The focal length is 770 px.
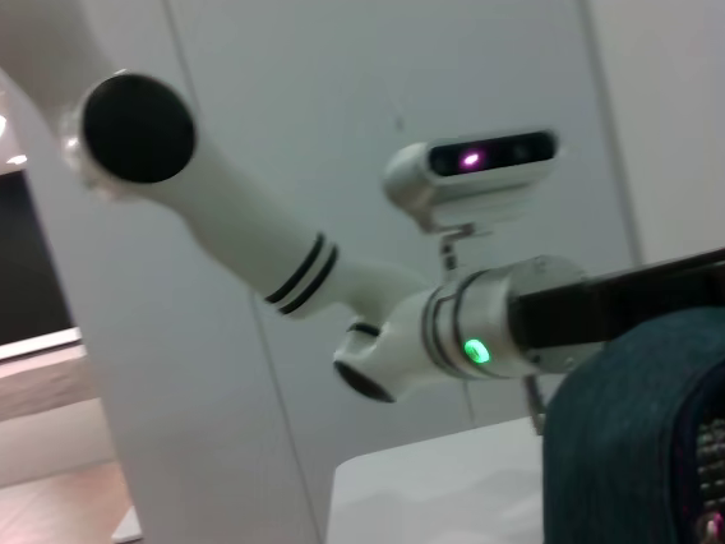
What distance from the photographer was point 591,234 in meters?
1.424

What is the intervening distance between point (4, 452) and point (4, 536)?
0.700 m

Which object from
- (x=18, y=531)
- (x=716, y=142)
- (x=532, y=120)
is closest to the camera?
(x=716, y=142)

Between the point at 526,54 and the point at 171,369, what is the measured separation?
914 mm

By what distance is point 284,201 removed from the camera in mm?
1453

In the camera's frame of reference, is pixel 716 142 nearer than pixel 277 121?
Yes

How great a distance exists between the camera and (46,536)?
8.171 ft

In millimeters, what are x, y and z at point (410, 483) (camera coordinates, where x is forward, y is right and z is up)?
(664, 41, -182)

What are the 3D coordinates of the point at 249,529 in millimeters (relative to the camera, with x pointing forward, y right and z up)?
(1618, -235, -536)

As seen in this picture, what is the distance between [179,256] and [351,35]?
1.743ft

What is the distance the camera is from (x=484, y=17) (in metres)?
1.376

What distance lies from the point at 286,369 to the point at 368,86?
0.574 metres

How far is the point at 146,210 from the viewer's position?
1502 mm

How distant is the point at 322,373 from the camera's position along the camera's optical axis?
1539 mm

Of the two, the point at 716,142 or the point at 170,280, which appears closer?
the point at 716,142

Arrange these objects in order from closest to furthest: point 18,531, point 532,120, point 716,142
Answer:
point 716,142 < point 532,120 < point 18,531

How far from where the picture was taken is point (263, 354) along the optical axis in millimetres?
1546

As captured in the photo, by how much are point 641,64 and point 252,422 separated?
0.984 m

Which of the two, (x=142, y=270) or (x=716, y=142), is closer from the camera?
(x=716, y=142)

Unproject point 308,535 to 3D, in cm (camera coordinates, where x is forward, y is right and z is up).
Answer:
(161.4, -11.3, -55.0)

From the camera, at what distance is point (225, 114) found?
1.437 m

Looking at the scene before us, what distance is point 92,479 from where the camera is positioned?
2.963m

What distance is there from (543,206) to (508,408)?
1.332 feet
